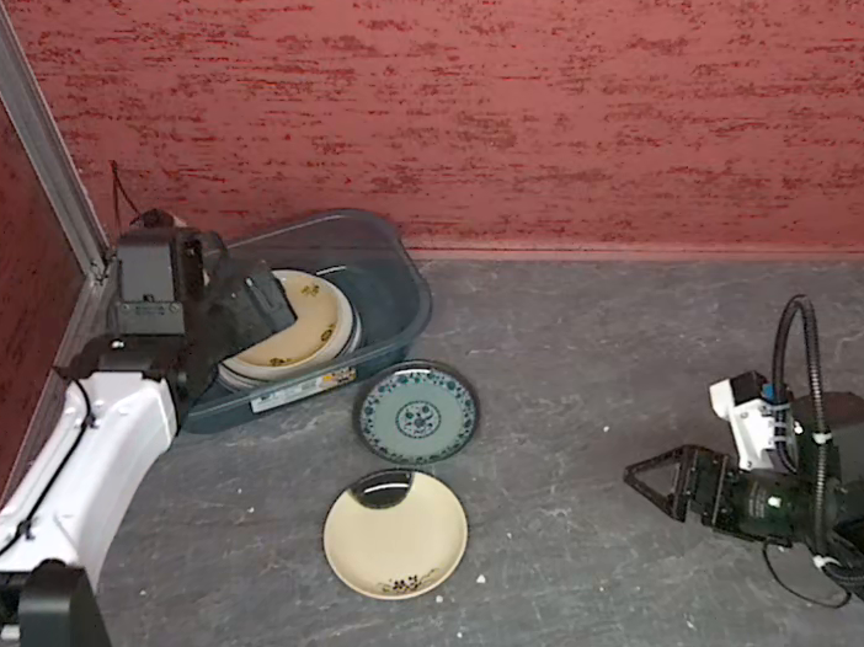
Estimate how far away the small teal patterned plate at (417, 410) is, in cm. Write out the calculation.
Opposite edges: (362, 383), (472, 438)
True size ~ 15.1 cm
Apparent size = sqrt((472 - 362)**2 + (438 - 383)**2) = 123 px
Focal length ~ 890 px
Distance from the camera = focal length * true size / apparent size = 890 * 15.1 / 123 = 109.3 cm
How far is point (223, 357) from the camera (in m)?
0.79
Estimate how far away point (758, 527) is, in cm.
75.9
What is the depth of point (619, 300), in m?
1.20
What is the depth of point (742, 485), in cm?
77.2
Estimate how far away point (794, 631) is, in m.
0.91
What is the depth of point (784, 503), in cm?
74.1
